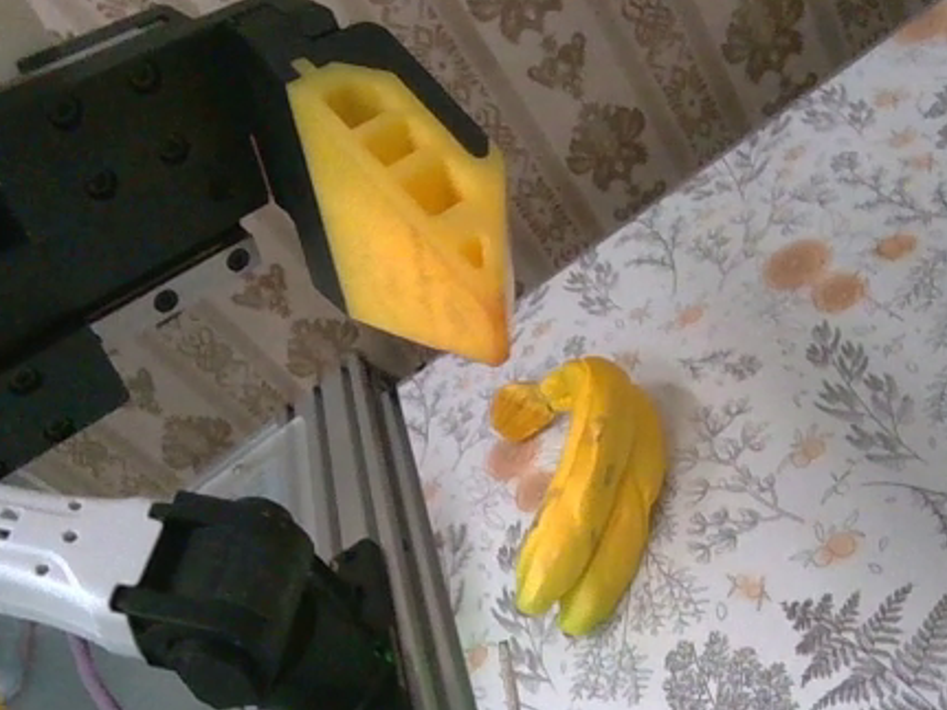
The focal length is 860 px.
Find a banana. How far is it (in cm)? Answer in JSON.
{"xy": [600, 585], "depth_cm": 41.5}
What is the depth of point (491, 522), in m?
0.52
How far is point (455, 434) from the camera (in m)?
0.59
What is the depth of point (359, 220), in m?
0.17
